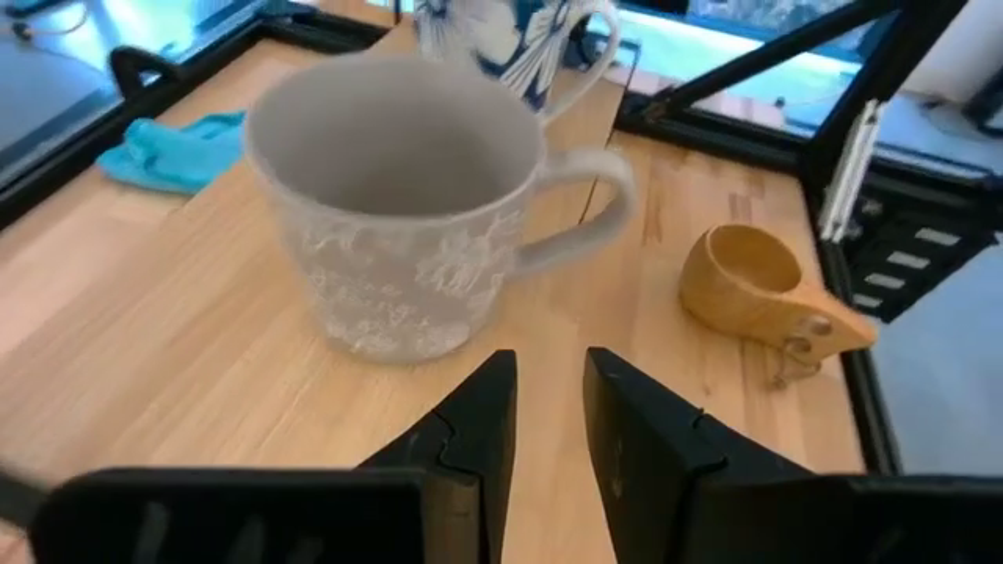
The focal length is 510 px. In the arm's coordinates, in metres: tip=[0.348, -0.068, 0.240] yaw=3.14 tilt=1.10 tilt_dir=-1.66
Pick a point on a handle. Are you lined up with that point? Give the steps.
Handle: pixel (575, 165)
Where the gripper would land if lowered straight down: below the image
Error right in the image ≈ 0.022 m
Error up in the image ≈ 0.117 m
Image right, in the arm's axes = (cos(yaw), sin(yaw)) = (cos(3.14), sin(3.14)) = (-1.000, 0.002)
Image up, in the arm's axes = (-sin(yaw), cos(yaw)) = (-0.002, -1.000)
Move = error right × image right + error up × image up = 0.022 × (-1.000, 0.002) + 0.117 × (-0.002, -1.000) = (-0.022, -0.117) m
New position = tip + move = (0.348, -0.068) + (-0.022, -0.117) = (0.326, -0.185) m
Length of the move = √((-0.022)² + (-0.117)²) = 0.119 m
Lined up (within 0.02 m)? 0.119 ≥ 0.02, so no
